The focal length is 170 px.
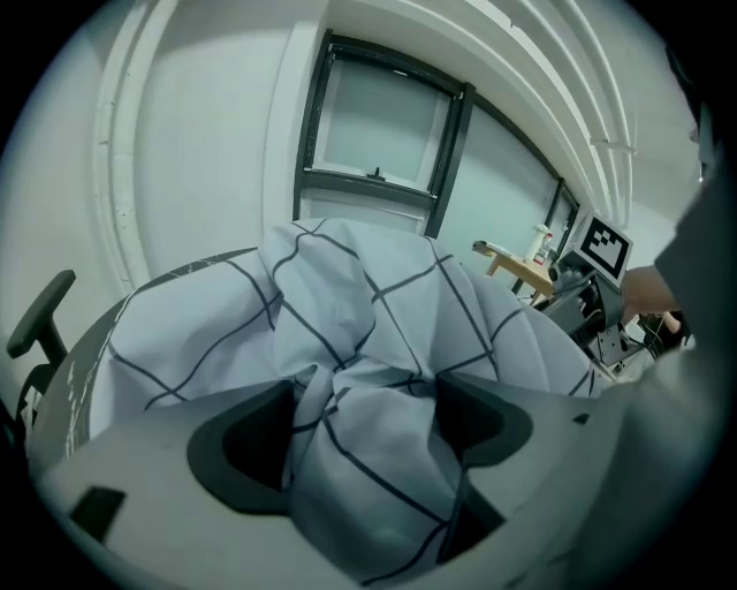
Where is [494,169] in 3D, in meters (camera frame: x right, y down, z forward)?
(0.992, -0.946, 1.004)

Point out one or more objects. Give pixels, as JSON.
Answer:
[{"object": "tablecloth", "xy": [369, 323]}]

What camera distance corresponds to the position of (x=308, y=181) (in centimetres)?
81.5

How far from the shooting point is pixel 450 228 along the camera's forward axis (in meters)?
1.200

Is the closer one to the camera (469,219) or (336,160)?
(336,160)

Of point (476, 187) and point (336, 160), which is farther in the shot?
point (476, 187)

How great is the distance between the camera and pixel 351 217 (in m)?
1.032

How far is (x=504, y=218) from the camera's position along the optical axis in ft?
4.169

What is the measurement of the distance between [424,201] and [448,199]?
168 mm

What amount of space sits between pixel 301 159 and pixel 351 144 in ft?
1.010

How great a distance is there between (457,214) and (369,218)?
2.221 feet

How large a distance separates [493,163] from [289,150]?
4.627 ft

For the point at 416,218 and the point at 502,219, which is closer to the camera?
the point at 416,218

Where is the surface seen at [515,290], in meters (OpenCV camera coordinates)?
(1.732, -0.007, 1.667)

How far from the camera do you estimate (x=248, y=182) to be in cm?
52.9

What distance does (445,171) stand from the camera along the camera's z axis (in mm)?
927

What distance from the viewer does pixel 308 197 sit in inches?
35.35

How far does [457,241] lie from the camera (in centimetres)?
127.9
